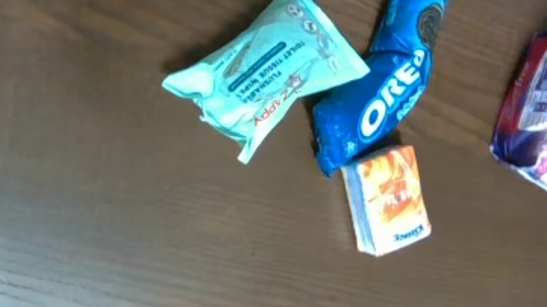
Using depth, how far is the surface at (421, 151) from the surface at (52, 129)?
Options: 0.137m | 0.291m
0.291m
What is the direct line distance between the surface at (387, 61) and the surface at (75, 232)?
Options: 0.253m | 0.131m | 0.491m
0.253m
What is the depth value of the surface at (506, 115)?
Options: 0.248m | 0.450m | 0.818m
0.450m
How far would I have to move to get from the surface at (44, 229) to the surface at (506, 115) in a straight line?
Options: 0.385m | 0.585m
0.385m
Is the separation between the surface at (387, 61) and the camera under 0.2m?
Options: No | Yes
No
